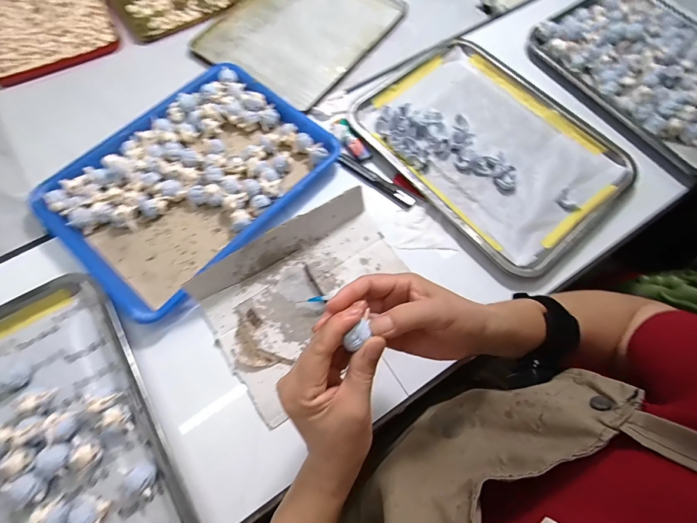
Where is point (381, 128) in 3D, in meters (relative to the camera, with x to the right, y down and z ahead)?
(0.047, -0.190, 0.497)

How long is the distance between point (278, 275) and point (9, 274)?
1.068 ft

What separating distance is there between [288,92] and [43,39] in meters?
0.381

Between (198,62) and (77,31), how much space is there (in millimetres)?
193

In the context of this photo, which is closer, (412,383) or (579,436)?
(579,436)

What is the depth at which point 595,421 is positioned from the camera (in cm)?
23.3

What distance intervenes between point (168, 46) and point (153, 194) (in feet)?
0.903

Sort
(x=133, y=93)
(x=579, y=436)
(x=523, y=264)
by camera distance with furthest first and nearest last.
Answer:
(x=133, y=93) > (x=523, y=264) > (x=579, y=436)

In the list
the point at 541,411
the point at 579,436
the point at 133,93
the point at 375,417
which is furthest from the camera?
the point at 133,93

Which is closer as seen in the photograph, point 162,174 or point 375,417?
point 375,417

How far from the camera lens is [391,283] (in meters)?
0.288

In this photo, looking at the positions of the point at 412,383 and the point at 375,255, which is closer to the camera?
the point at 412,383

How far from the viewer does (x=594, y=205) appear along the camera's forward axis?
1.417 ft

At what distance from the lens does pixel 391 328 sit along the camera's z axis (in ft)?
0.847

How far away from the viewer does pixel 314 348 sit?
245 millimetres

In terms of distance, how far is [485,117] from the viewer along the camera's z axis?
49.1 centimetres

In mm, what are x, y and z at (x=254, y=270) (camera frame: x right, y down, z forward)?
(-113, 10, 419)

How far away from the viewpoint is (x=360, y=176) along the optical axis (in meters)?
0.475

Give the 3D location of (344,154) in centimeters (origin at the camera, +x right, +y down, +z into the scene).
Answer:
(-0.6, -14.9, 48.3)

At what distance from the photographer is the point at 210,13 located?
0.573 meters

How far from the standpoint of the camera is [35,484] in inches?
12.67

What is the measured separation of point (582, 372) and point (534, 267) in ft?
0.516

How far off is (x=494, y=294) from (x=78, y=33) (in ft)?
2.381
